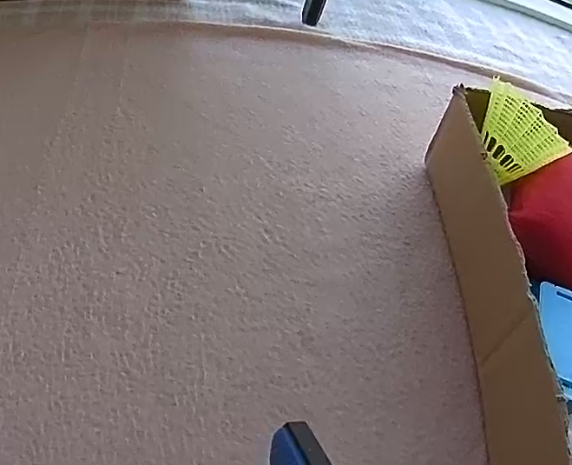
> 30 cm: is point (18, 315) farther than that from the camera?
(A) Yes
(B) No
B
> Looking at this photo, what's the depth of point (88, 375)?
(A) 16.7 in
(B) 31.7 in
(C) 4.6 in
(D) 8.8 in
D
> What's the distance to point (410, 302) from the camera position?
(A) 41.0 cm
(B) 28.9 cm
B
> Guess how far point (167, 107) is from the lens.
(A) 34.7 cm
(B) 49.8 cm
A
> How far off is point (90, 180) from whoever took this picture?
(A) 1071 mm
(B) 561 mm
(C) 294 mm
C
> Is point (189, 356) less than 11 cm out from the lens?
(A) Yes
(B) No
B
